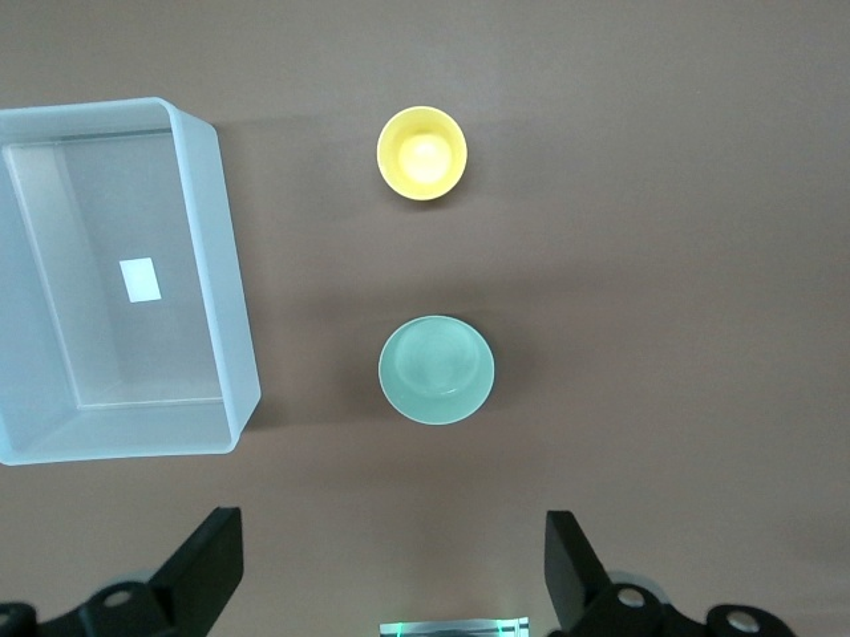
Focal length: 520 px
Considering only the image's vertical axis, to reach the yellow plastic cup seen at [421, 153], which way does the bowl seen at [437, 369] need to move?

up

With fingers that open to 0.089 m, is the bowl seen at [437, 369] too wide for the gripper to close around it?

yep

